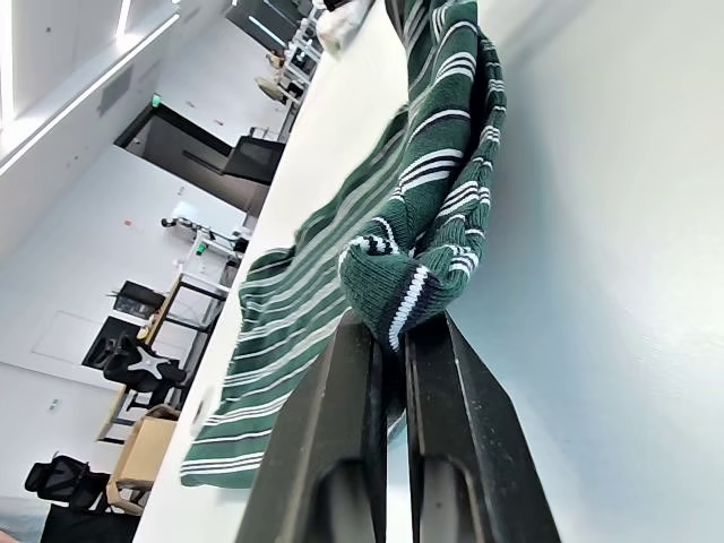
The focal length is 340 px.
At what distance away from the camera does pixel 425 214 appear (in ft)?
0.318

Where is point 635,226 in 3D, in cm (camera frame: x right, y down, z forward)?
(9.1, -2.2, 11.9)

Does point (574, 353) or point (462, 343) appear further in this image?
point (574, 353)

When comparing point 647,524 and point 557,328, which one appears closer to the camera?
point 647,524

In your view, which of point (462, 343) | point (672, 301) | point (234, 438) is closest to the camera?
point (462, 343)

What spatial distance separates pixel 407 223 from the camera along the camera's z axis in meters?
0.094

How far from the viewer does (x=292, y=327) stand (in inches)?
11.66

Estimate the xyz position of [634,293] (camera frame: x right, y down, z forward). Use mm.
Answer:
(84, 1, 111)

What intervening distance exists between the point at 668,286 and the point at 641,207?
3.2 centimetres

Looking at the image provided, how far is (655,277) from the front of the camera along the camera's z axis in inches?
4.27

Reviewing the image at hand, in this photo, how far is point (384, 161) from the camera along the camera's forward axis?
28.9cm

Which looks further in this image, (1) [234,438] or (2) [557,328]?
(1) [234,438]

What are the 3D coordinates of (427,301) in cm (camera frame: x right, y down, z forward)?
(1.1, 0.2, 6.9)

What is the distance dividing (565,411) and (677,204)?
77mm

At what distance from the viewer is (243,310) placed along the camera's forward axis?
0.398 metres

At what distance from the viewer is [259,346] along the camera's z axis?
0.334m

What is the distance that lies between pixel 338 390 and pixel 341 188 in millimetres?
306

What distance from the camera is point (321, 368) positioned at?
0.215ft

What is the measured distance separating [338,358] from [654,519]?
0.297 ft

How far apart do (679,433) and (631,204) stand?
7.8 centimetres

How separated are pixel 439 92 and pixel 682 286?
0.325 feet

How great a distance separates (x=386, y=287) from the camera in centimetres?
6.8

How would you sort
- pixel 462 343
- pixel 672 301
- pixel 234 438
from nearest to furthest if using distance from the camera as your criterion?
pixel 462 343 → pixel 672 301 → pixel 234 438
